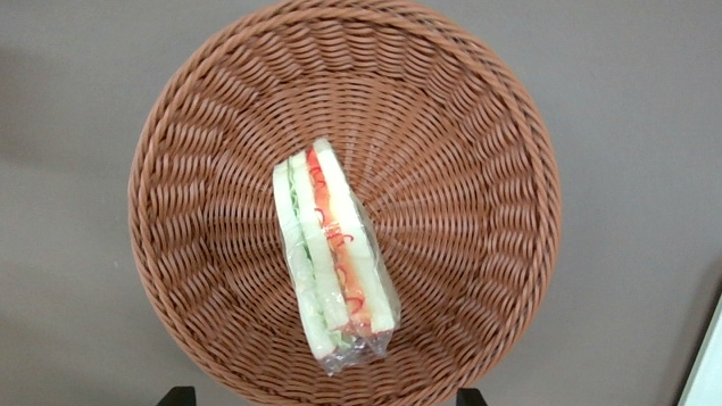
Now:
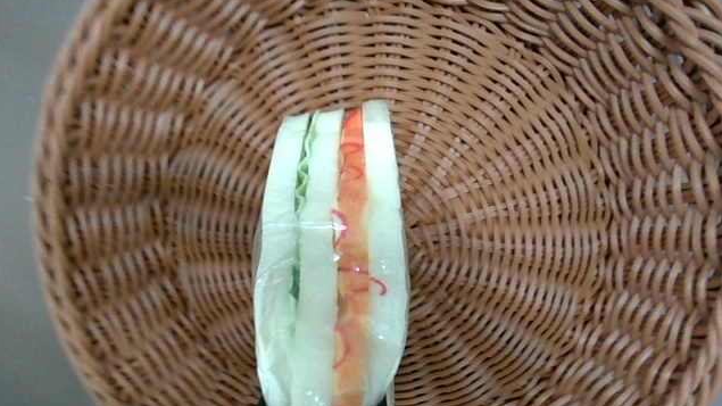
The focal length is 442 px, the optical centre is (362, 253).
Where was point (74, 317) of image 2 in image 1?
[177, 319]
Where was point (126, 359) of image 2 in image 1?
[213, 339]
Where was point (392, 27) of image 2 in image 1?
[314, 92]
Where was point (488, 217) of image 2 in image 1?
[407, 186]
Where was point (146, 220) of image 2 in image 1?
[198, 252]
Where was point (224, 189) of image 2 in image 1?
[241, 218]
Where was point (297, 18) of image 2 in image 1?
[256, 103]
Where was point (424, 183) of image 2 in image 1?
[360, 177]
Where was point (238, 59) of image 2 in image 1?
[227, 137]
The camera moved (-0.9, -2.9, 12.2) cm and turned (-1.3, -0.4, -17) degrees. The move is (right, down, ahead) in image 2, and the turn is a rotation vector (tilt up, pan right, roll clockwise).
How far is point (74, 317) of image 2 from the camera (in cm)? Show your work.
Match in image 1: (177, 319)
Lens distortion: small
Without the rotation = (177, 319) rotated by (1.3, 0.4, 17) degrees = (171, 253)
Disparity in x = 171 - 74 = 97 px
Pixels from centre = 171 - 362 = -191 px
Depth = (focal length * move right - pixels from centre * move ahead) / disparity = (442 * (-0.9) - (-191) * 12.2) / 97 = (-397.8 - (-2330.2)) / 97 = 1932.4 / 97 = 19.9 cm
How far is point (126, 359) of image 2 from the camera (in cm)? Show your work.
Match in image 1: (213, 339)
Lens distortion: small
Without the rotation = (213, 339) rotated by (1.3, 0.4, 17) degrees = (200, 282)
Disparity in y = 282 - 359 = -77 px
Pixels from centre = 282 - 253 = 29 px
Depth = (focal length * move down - pixels from centre * move ahead) / disparity = (442 * (-2.9) - 29 * 12.2) / (-77) = (-1281.8 - 353.8) / (-77) = -1635.6 / (-77) = 21.2 cm
